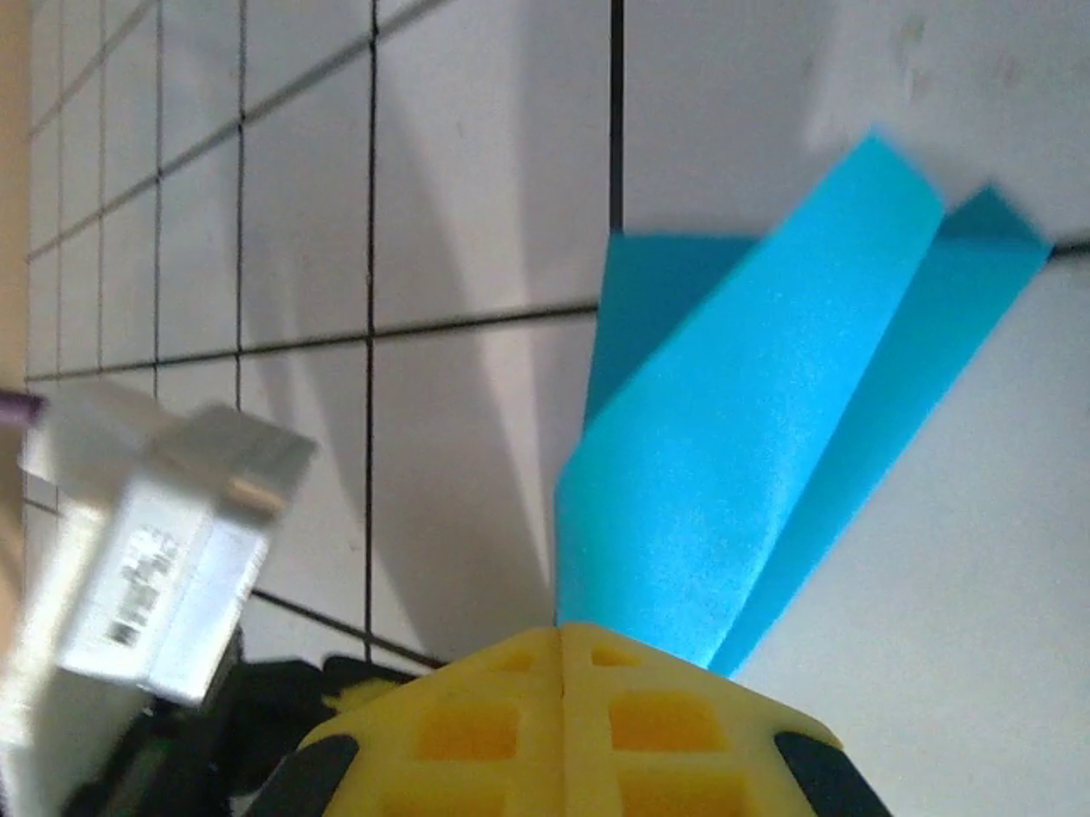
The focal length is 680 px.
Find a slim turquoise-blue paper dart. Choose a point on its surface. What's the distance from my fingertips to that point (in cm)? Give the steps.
Where the fingertips would meet: at (559, 663), depth ≈ 9.3 cm
Slim turquoise-blue paper dart: at (746, 356), depth ≈ 12.2 cm
Forward = object depth - fingertip depth = 12.2 - 9.3 = 2.9 cm
Right of the fingertips ≈ 3.5 cm
Down from the fingertips ≈ -4.5 cm
Distance = √(forward² + right² + down²) = √(2.9² + 3.5² + (-4.5)²) = 6.4 cm
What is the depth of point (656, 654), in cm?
8.0
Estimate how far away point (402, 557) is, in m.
0.21
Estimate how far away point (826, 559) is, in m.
0.12
